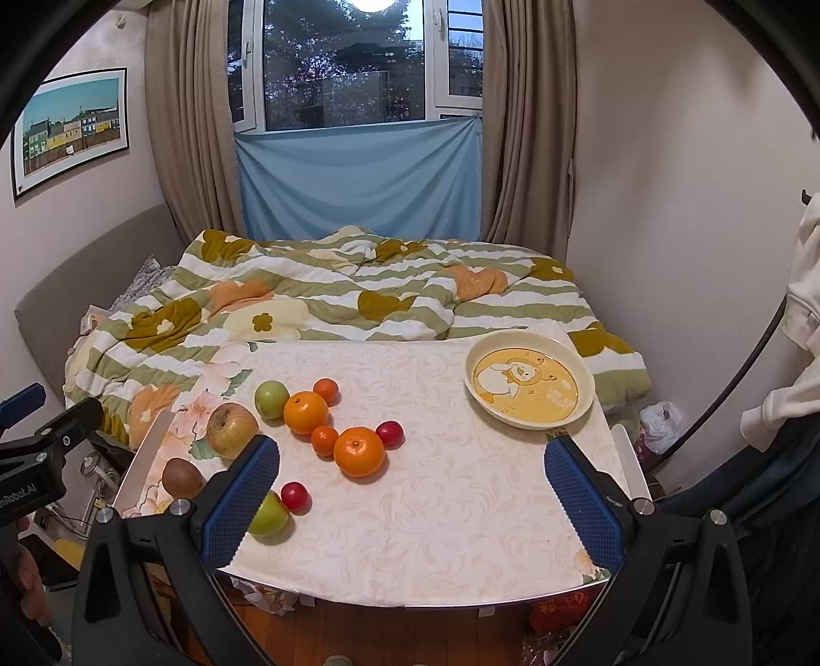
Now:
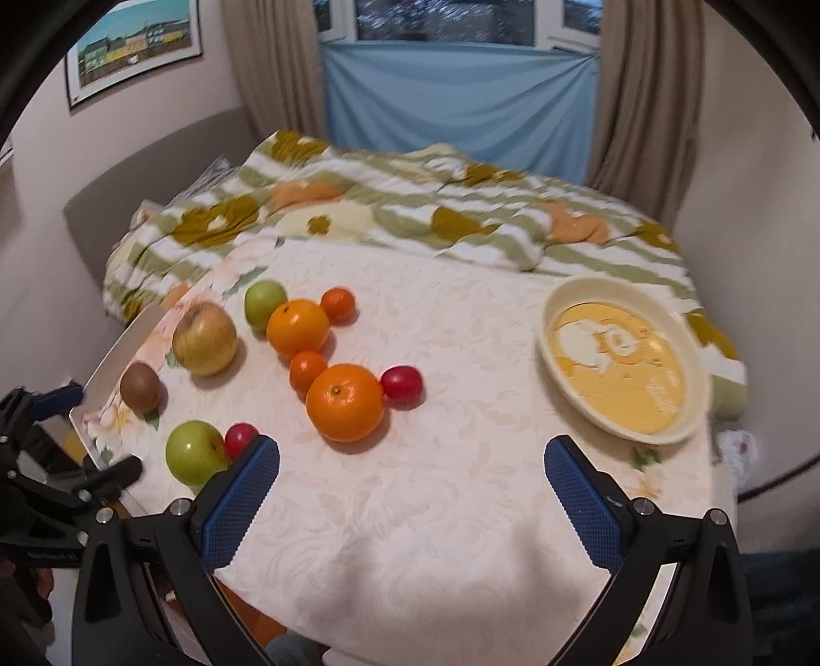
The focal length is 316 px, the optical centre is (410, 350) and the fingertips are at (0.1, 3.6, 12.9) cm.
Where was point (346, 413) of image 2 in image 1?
[364, 456]
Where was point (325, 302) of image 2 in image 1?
[317, 390]
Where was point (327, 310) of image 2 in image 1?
[322, 396]
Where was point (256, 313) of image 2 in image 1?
[270, 406]
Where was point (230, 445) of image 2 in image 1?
[288, 499]
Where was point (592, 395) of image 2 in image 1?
[510, 410]
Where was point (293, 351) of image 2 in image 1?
[310, 428]
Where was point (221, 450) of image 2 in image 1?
[283, 504]
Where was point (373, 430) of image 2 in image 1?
[381, 464]
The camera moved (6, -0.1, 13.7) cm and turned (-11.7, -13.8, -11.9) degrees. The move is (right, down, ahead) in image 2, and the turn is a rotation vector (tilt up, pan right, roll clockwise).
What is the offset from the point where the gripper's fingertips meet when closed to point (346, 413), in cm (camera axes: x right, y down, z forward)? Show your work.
Same point in image 1: (364, 456)
Lens distortion: small
With the camera's turn undone = (364, 456) rotated by (11.7, 13.8, 11.9) degrees = (427, 384)
Shift in x = 427 - 346 = 81 px
Pixels from centre = 427 - 410 = 17 px
Depth = (focal length · move right - pixels from centre · move ahead) / shift = (316 · 6 - 17 · 13.7) / 81 = (1896 - 232.9) / 81 = 1663.1 / 81 = 20.5 cm
Right of the camera = (x - centre x) · depth / focal length = (346 - 410) · 20.5 / 316 = -4.2 cm
Down from the camera = (y - centre y) · depth / focal length = (413 - 350) · 20.5 / 316 = 4.1 cm
Offset = (right, down, depth) - fingertips = (-4.2, 4.1, 20.5) - (0.1, 3.6, 12.9) = (-4.3, 0.5, 7.6) cm
Would the fingertips close on that exact spot? no
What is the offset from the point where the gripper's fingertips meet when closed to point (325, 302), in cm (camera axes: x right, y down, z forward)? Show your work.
Same point in image 1: (317, 390)
Lens distortion: small
With the camera's turn undone = (317, 390) rotated by (11.7, 13.8, 11.9) degrees = (396, 314)
Shift in x = 396 - 325 = 71 px
Pixels from centre = 396 - 410 = -14 px
Depth = (focal length · move right - pixels from centre · move ahead) / shift = (316 · 6 - (-14) · 13.7) / 71 = (1896 - (-191.8)) / 71 = 2087.8 / 71 = 29.4 cm
Right of the camera ≈ -8.2 cm
Down from the camera ≈ -4.7 cm
Offset = (right, down, depth) - fingertips = (-8.2, -4.7, 29.4) - (0.1, 3.6, 12.9) = (-8.3, -8.3, 16.5) cm
Would the fingertips close on that exact spot? no
